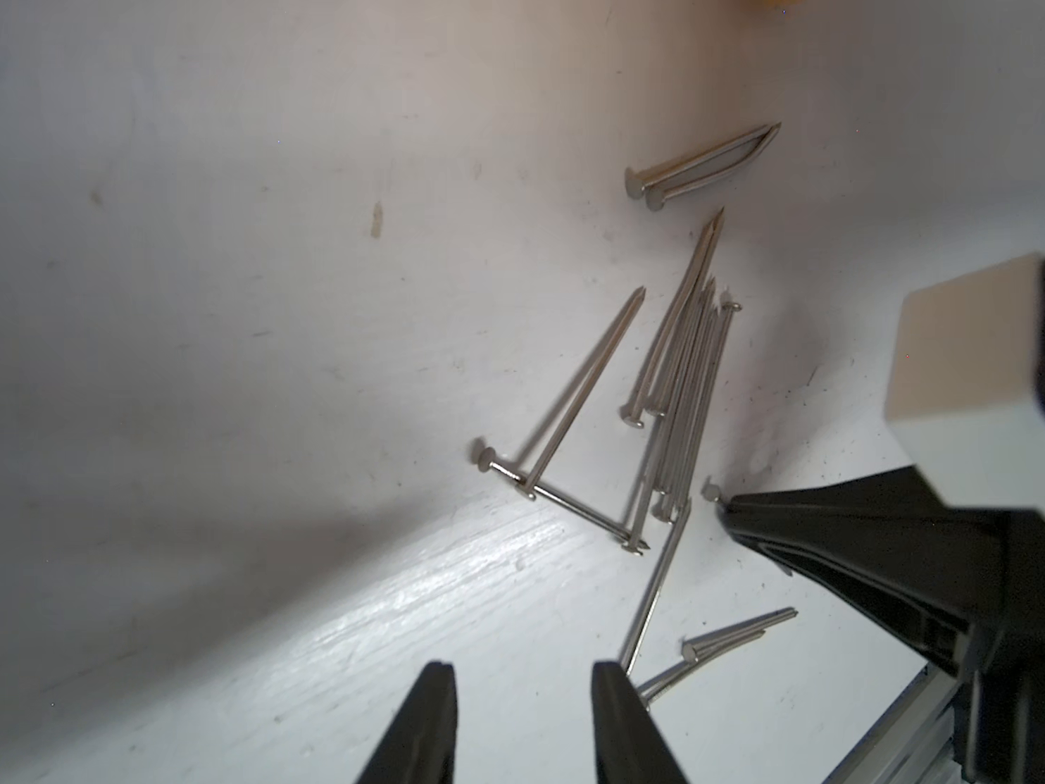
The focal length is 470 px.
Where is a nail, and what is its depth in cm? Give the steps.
Pixel: (638, 297)
Endpoints: (525, 495), (639, 287)
Size in pixels = sqrt((639 - 525)^2 + (495 - 287)^2) = 237 px
True size ≈ 7.3 cm
Depth = focal length * true size / size in pixels = 470 * 7.3 / 237 = 14.5 cm
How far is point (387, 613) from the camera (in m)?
0.124
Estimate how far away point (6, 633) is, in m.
0.088
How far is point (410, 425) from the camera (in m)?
0.122
